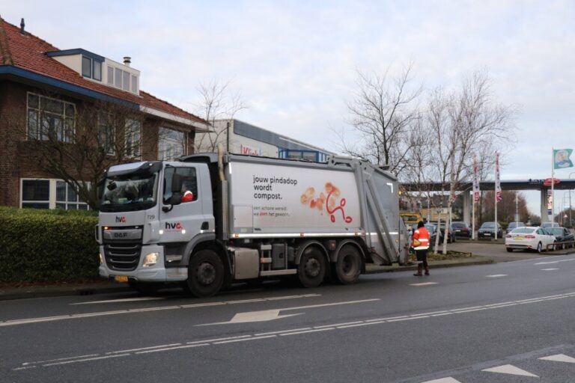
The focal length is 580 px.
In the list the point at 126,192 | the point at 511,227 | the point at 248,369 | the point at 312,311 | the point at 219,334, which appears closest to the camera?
the point at 248,369

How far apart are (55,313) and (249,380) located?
539 centimetres

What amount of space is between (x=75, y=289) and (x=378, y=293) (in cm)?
661

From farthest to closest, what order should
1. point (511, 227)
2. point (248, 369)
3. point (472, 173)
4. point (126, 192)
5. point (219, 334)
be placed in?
point (511, 227), point (472, 173), point (126, 192), point (219, 334), point (248, 369)

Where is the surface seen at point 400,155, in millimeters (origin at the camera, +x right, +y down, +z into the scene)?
(5054, -1618, 25969)

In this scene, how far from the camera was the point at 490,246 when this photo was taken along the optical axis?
121 feet

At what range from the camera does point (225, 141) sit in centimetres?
3434

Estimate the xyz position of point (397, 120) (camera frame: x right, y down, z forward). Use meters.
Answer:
(4.71, -3.05, 24.86)

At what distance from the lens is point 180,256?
1161 cm

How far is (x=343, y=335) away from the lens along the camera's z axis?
312 inches

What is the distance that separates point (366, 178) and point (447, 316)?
6453mm

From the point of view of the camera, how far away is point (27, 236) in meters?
13.0

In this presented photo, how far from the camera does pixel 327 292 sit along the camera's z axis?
13.1 m

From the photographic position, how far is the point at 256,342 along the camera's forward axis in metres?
7.36

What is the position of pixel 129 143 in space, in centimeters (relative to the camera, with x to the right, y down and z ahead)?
(-457, -137, 1683)

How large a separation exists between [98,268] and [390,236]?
7.68 metres

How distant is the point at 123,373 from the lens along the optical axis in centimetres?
585

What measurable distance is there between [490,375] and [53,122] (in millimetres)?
14218

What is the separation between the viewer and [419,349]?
7.12 m

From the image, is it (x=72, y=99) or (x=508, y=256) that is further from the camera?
(x=508, y=256)

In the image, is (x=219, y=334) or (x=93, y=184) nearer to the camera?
(x=219, y=334)

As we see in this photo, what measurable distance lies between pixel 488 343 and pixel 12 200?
1711 centimetres

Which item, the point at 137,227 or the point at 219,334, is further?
the point at 137,227
